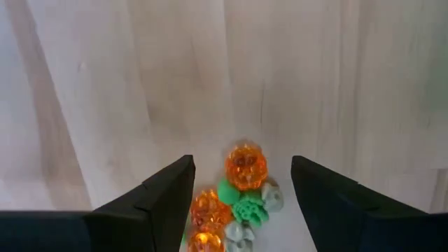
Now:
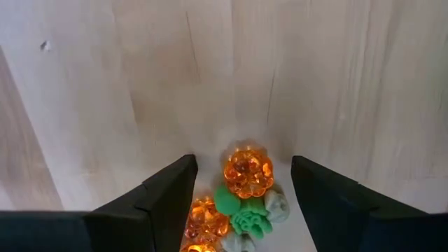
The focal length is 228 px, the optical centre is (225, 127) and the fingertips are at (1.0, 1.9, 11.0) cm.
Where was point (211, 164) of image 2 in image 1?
[214, 160]
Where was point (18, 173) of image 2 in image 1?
[56, 172]
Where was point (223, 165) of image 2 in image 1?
[224, 161]
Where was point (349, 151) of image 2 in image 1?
[334, 147]
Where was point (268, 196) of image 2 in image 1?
[263, 187]
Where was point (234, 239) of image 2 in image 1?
[236, 228]
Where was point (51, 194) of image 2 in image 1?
[81, 188]
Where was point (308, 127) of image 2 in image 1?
[296, 127]
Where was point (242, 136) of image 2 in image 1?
[239, 135]
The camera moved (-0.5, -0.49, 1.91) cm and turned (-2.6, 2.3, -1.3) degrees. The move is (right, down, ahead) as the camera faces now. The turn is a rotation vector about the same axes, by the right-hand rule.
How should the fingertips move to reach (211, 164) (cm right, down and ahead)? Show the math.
Match in image 1: (214, 160)
Lens distortion: small
With the camera's turn undone = (214, 160) rotated by (2.6, -2.3, 1.3) degrees = (204, 149)
Disparity in y = 149 - 164 = -15 px
Pixels from centre = 149 - 127 = 22 px
Depth = (focal length * move down - pixels from centre * move ahead) / disparity = (228 * (-0.49) - 22 * 1.91) / (-15) = (-111.72 - 42.02) / (-15) = -153.74 / (-15) = 10.2 cm
Right of the camera = (x - centre x) * depth / focal length = (211 - 225) * 10.2 / 228 = -0.6 cm
Down from the camera = (y - centre y) * depth / focal length = (164 - 127) * 10.2 / 228 = 1.7 cm
Offset = (right, down, depth) - fingertips = (-0.6, 1.7, 10.2) - (1.0, 1.9, 11.0) = (-1.6, -0.2, -0.8) cm
Would closing now pinch that exact spot? yes
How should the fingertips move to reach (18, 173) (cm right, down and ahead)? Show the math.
Match in image 1: (56, 172)
Lens distortion: small
With the camera's turn undone = (56, 172) rotated by (2.6, -2.3, 1.3) degrees = (42, 159)
Disparity in x = 42 - 18 = 24 px
Pixels from centre = 42 - 225 = -183 px
Depth = (focal length * move right - pixels from centre * move ahead) / disparity = (228 * (-0.5) - (-183) * 1.91) / 24 = (-114 - (-349.53)) / 24 = 235.53 / 24 = 9.8 cm
Right of the camera ≈ -9.1 cm
Down from the camera ≈ 2.0 cm
Offset = (right, down, depth) - fingertips = (-9.1, 2.0, 9.8) - (1.0, 1.9, 11.0) = (-10.1, 0.1, -1.2) cm
Would closing now pinch that exact spot? no
